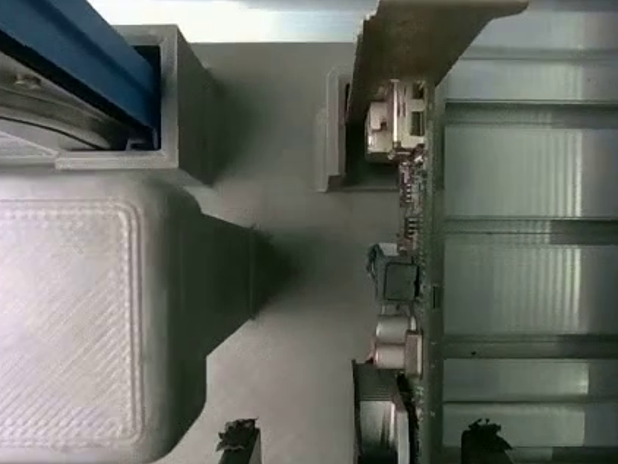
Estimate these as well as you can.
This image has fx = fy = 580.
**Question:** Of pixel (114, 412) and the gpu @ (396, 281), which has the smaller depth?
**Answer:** Depth-wise, of pixel (114, 412) and the gpu @ (396, 281), the nearer is pixel (114, 412).

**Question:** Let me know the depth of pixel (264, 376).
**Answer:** Pixel (264, 376) appears at a camera distance of 19.3 cm.

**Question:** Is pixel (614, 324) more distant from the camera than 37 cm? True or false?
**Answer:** False

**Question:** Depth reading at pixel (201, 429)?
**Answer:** Looking through the camera, pixel (201, 429) is about 19.3 cm away.

